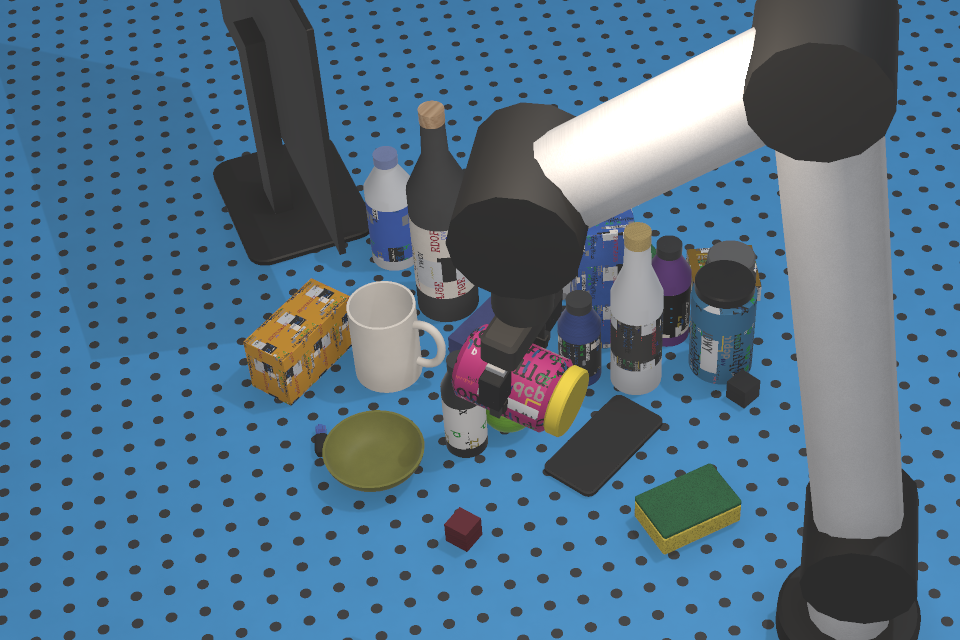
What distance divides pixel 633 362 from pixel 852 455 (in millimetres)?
485

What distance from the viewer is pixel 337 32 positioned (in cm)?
258.4

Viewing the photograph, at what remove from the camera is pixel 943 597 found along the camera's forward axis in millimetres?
1816

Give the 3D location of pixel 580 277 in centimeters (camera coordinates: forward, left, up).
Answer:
(200.9, -11.6, 4.9)

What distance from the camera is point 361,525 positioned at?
6.312 ft

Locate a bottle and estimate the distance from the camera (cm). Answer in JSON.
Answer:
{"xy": [636, 317], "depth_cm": 194.9}

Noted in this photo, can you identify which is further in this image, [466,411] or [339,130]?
[339,130]

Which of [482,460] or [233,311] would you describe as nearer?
[482,460]

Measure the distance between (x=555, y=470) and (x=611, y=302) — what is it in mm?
199

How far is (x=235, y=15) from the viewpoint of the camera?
2.28m

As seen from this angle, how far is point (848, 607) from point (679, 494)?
26.9 centimetres

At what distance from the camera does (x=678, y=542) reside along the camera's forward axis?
1.87 m

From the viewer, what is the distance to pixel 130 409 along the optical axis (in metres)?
2.07

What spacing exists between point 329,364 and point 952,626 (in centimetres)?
77.7

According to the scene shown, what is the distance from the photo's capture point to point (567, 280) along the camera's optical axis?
4.560ft

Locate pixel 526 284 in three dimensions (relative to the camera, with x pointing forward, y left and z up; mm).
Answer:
(1402, -37, 29)

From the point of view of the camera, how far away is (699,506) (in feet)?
6.15

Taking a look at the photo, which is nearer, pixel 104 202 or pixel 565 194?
pixel 565 194
